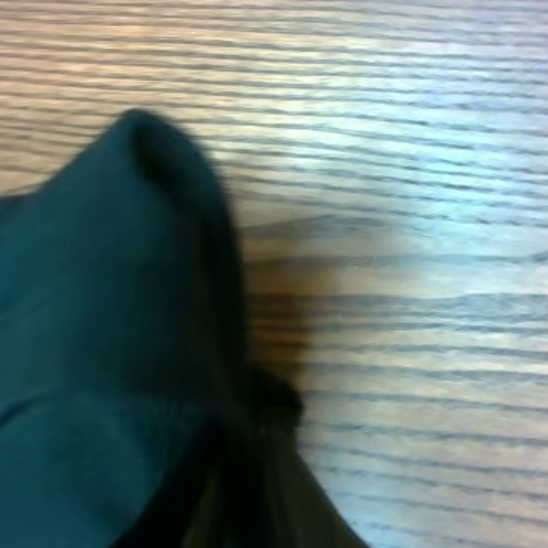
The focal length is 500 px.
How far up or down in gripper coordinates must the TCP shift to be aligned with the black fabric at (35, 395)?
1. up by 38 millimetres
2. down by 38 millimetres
2. down by 38 millimetres

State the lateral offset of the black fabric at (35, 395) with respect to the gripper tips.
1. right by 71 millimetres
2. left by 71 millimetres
2. left by 71 millimetres

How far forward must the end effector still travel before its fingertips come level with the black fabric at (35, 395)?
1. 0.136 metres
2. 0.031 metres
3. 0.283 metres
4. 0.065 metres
4. 0.065 metres

